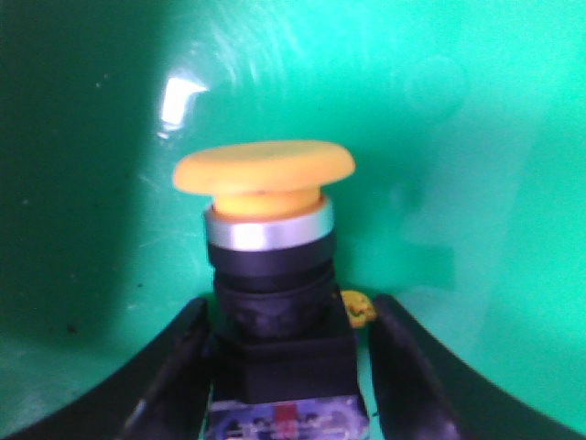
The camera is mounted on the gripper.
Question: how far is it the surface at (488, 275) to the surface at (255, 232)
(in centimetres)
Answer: Roughly 7.9 centimetres

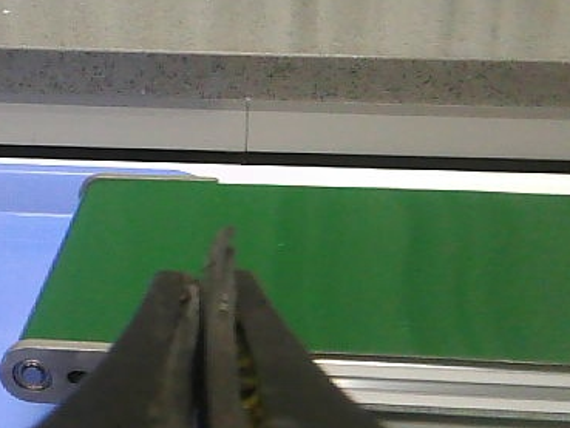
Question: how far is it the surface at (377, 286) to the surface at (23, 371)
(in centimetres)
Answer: Roughly 16.0 centimetres

